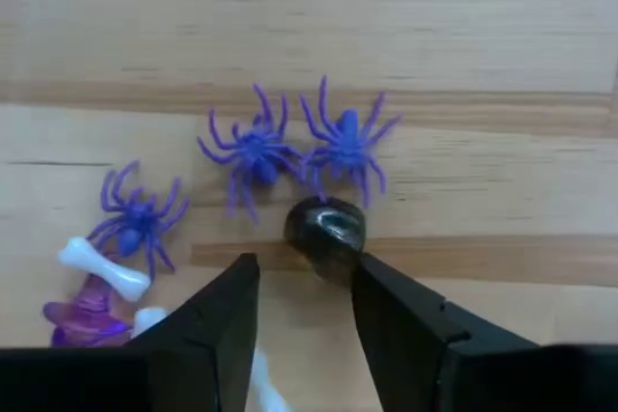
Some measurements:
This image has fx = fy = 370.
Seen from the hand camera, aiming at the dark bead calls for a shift up.
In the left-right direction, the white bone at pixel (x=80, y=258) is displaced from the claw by 6.4 centimetres to the left.
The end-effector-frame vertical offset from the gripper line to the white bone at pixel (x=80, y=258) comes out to 0.6 centimetres up.
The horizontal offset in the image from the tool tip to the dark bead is 0.3 centimetres to the right.
